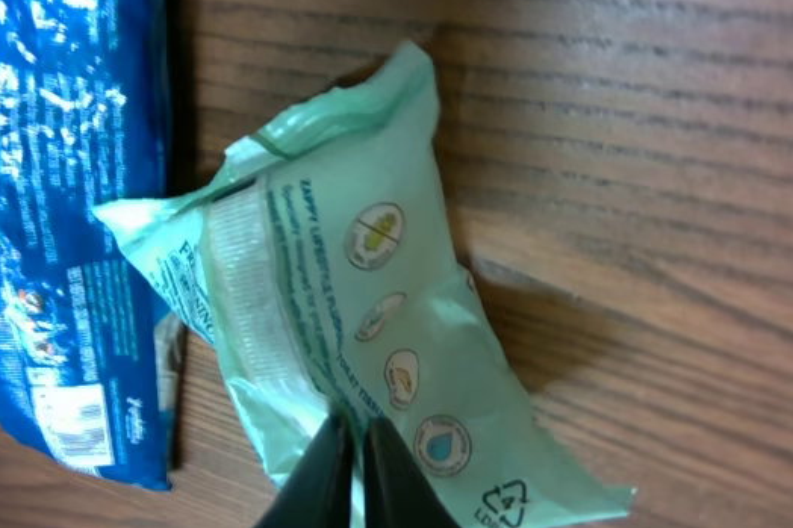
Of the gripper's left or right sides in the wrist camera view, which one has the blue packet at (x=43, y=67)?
Left

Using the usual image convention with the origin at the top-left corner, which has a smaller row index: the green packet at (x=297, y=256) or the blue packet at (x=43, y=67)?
The blue packet

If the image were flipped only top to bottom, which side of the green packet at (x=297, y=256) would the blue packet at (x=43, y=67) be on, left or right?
Left

